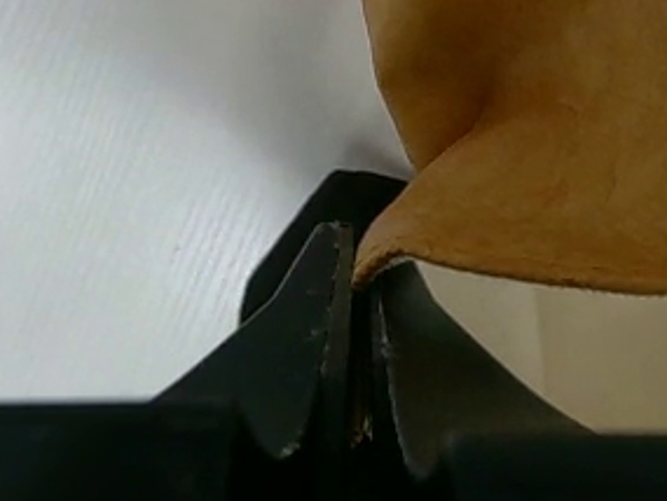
distance from pixel (x=312, y=300) to pixel (x=10, y=265) in millimetres? Reply in plain English.
I'd say 254mm.
Depth-wise, which is further back, pixel (x=422, y=101) or pixel (x=10, y=265)? Reply in plain English.
Pixel (x=10, y=265), I'd say.
distance camera pixel (x=452, y=1)
In millimetres, please. Reply in plain English.
Looks like 148mm.
How far does pixel (x=312, y=300) lie from the point of view of this shot in millimetres? Reply in plain English.
That's 111mm.
Is pixel (x=476, y=24) or is pixel (x=99, y=354) the farther one from the camera? Reply in plain English.
Pixel (x=99, y=354) lies farther out.
